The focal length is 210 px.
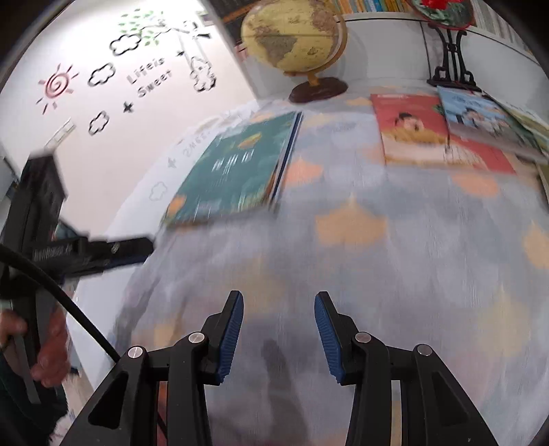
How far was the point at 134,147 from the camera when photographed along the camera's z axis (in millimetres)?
1116

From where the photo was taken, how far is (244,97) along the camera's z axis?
2012 mm

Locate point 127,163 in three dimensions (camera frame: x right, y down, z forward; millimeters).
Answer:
(-1007, -541, 1097)

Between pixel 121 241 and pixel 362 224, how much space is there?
190mm

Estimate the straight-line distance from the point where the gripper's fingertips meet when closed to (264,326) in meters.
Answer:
0.023

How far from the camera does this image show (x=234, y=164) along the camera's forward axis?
0.870 ft

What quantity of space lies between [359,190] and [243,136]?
22.9 centimetres

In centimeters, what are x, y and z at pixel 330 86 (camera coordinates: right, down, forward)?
(11.0, -32.1, 33.9)

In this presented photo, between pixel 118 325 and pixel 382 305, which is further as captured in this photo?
pixel 118 325

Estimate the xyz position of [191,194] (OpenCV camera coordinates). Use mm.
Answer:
(-113, -65, 261)

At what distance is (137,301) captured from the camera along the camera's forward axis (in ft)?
0.669

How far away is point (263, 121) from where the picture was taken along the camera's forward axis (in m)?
0.322

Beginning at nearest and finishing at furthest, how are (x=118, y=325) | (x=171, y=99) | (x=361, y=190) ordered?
(x=361, y=190) < (x=118, y=325) < (x=171, y=99)

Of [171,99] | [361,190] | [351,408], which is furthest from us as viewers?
[171,99]

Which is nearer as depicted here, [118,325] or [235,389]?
[235,389]

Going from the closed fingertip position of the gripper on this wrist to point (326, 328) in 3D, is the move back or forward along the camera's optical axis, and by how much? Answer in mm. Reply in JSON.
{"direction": "back", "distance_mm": 38}

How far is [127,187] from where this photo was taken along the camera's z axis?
3.721 feet

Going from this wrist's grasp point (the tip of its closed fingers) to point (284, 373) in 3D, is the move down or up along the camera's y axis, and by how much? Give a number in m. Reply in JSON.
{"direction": "down", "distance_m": 0.043}

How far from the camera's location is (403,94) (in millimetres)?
248

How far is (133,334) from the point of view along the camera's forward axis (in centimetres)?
17.8

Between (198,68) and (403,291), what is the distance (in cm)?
224.1

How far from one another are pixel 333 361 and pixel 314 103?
1.338 ft

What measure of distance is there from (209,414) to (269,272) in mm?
120

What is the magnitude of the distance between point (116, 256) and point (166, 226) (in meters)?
0.148

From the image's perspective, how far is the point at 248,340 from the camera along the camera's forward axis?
13.4cm

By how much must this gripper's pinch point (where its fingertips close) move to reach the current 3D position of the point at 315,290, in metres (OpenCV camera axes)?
(0.025, -0.005, 0.009)

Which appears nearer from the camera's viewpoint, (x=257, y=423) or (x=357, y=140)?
(x=257, y=423)
